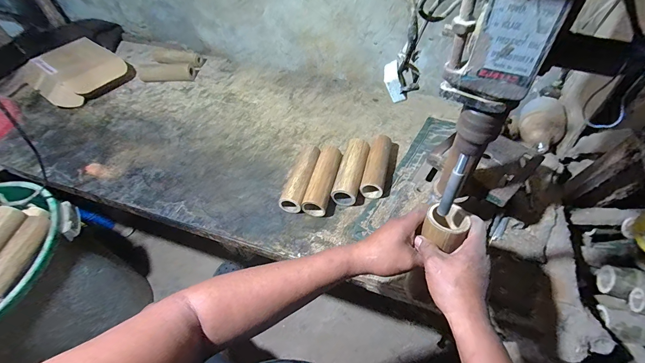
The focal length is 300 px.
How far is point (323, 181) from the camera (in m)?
0.69
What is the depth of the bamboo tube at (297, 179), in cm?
72.5
